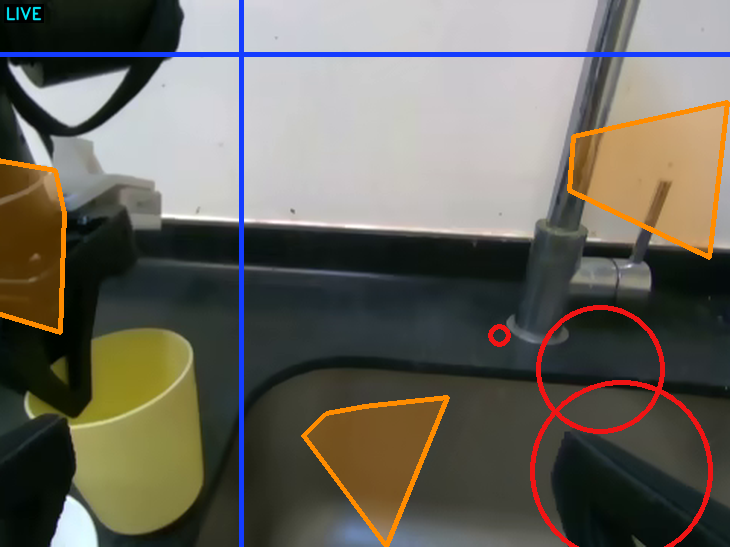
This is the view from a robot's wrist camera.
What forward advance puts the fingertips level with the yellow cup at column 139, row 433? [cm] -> 7.7
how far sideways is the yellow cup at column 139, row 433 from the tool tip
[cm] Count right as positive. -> -7.7
